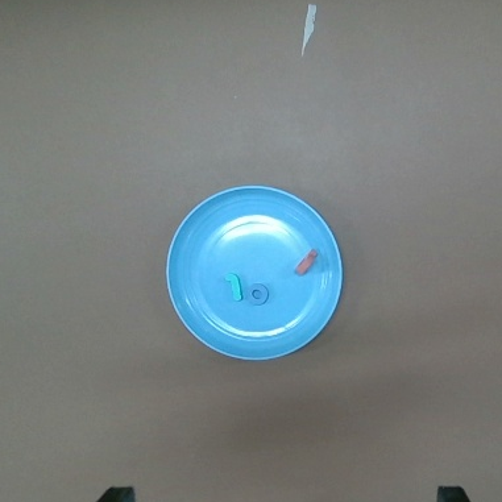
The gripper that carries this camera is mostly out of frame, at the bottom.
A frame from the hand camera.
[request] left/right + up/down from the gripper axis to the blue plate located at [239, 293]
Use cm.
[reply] 8.4 left / 3.8 up
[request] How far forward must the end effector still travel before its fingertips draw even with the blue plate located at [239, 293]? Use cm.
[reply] 43.3
